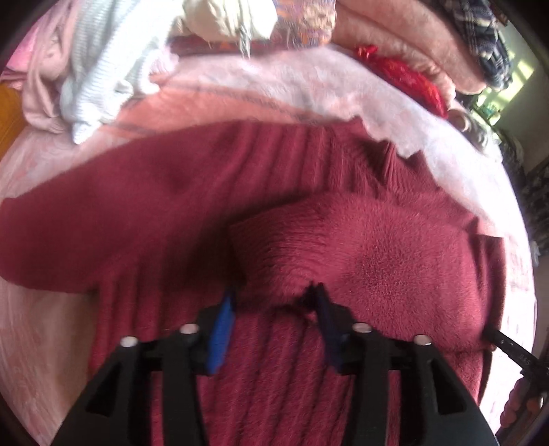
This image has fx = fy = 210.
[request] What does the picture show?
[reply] A dark red sweater lies partly folded on a pale pink bedspread, with black grippers in front of it and other fabrics behind.
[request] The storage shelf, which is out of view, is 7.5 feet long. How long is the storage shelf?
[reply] The storage shelf is 7.5 feet long.
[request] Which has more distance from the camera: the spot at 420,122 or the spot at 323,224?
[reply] spot at 420,122
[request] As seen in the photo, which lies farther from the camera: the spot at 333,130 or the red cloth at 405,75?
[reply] red cloth at 405,75
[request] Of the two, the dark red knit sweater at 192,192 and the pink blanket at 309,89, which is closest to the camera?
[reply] dark red knit sweater
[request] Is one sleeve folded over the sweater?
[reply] Yes, one sleeve is folded across the front.
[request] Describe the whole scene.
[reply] A dark red knit sweater is spread out on a pale pink surface, with one sleeve stretched to the left and the other folded across its front. Black gripper parts reach in from the bottom of the view. Other fabrics and clothes are piled along the far side.
